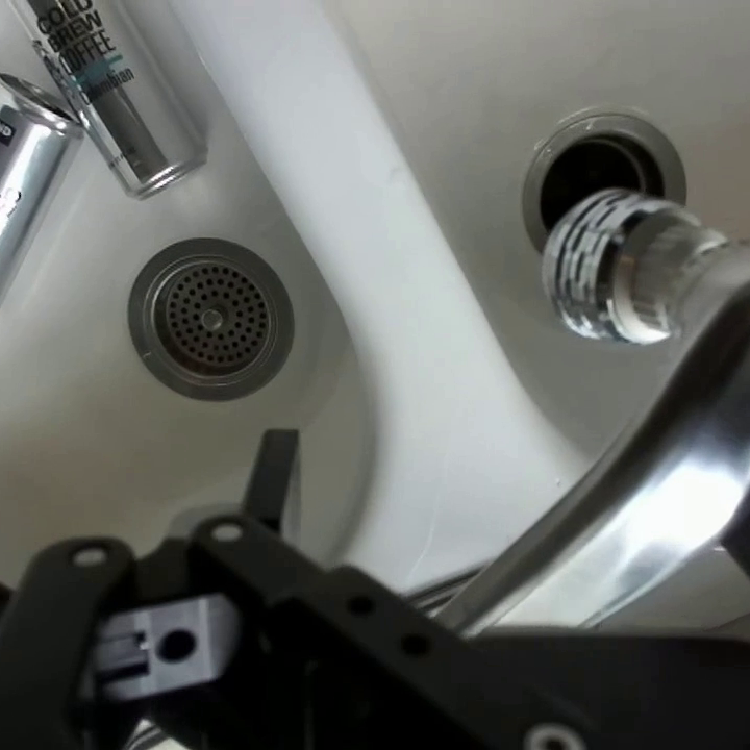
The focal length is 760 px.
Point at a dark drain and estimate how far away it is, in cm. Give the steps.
Location: (601, 172)
Edges: (522, 192), (672, 145)
Apparent span = √((672 - 522)² + (192 - 145)²) = 157 px
Actual span ≈ 10.9 cm
Distance = focal length · actual span / apparent span = 760 · 10.9 / 157 = 52.8 cm
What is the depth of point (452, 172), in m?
0.540
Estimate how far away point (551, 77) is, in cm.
52.6
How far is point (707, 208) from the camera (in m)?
0.550
